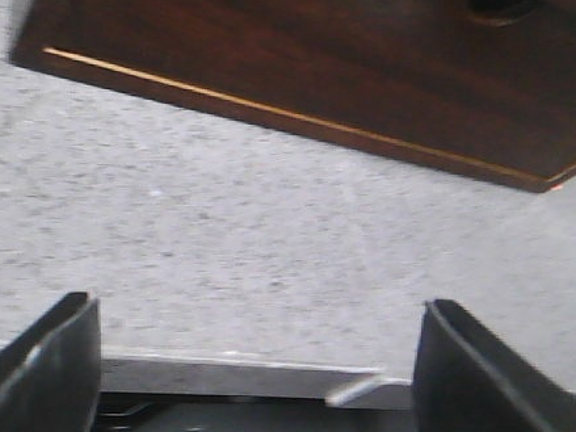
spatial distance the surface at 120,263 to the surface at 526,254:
257 mm.
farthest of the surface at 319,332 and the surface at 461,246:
The surface at 461,246.
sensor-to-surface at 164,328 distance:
232 mm.
